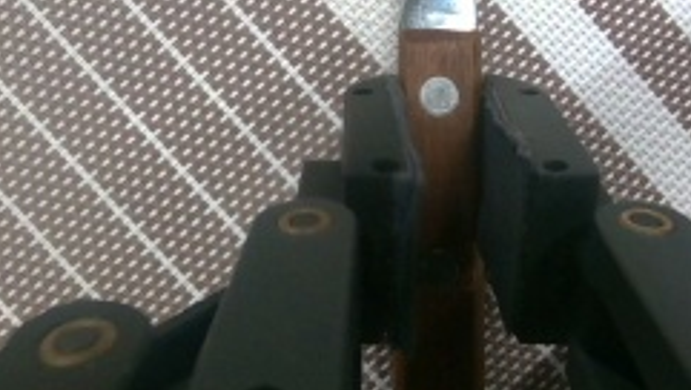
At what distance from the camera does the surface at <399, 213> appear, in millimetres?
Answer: Approximately 81 mm.
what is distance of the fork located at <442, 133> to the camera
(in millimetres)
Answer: 98 mm, roughly.
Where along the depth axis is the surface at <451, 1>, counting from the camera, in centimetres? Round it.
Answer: About 10 cm.
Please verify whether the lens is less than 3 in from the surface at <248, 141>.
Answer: nope
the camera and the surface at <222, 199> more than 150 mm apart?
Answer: nope
